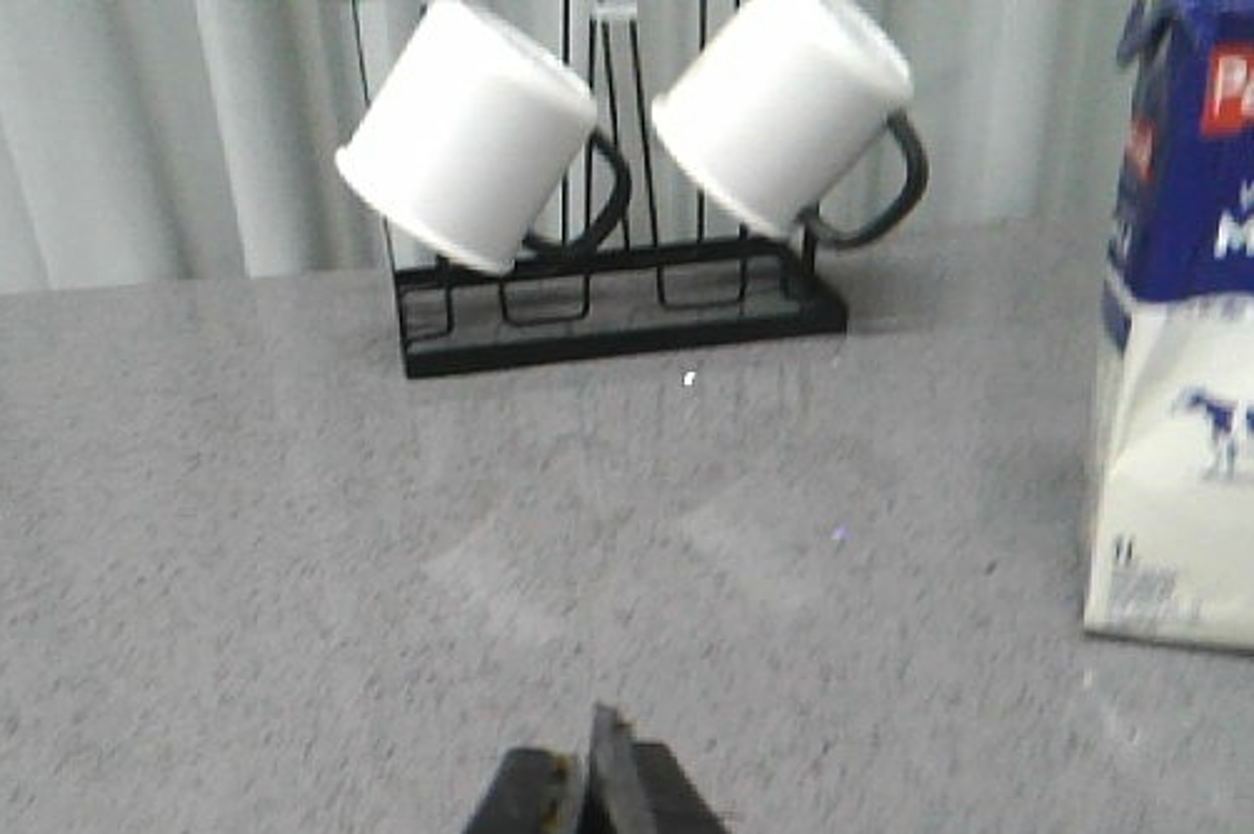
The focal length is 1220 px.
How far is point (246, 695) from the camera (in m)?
0.39
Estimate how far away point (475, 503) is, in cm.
48.9
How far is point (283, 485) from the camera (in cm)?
51.1
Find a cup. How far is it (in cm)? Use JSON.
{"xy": [463, 148], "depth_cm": 51.2}
